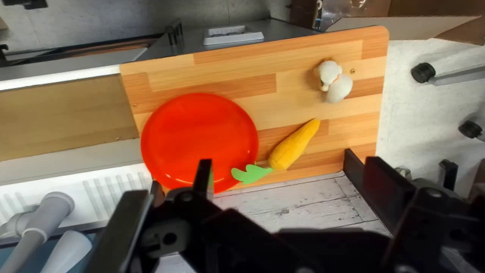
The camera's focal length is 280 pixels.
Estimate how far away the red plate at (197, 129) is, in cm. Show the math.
True size ≈ 19.0 cm
Edges: (140, 138), (258, 145)
Size in the image = √((258 − 140)² + (145 − 138)²) = 118 px
Depth = focal length × true size / size in the image = 280 × 19.0 / 118 = 45.1 cm
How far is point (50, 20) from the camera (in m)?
0.871
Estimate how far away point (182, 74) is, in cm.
40.9
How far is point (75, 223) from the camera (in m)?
0.517
